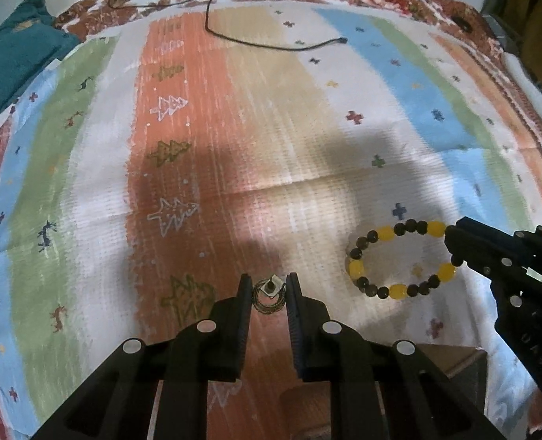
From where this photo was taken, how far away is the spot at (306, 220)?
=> 18.9 centimetres
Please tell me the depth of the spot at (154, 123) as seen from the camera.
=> 21.2 centimetres
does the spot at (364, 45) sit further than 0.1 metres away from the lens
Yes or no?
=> Yes
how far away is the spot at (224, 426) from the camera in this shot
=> 12.3 centimetres
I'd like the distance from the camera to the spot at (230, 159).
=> 20.3 centimetres
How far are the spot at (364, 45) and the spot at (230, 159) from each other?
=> 31.6 centimetres
